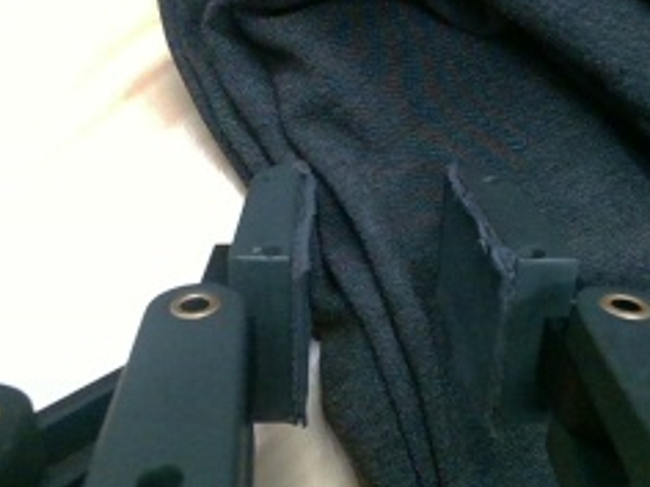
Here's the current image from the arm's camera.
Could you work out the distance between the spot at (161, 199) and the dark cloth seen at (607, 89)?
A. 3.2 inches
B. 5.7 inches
A

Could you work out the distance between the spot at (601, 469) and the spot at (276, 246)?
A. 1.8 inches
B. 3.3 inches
A

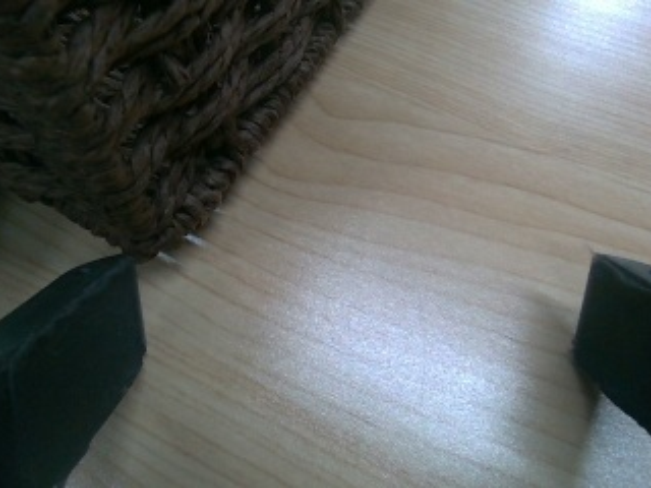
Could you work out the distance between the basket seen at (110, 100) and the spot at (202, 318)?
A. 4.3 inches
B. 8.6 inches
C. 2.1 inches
C

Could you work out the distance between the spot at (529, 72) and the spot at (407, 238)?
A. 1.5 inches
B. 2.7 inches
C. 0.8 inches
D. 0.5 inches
B

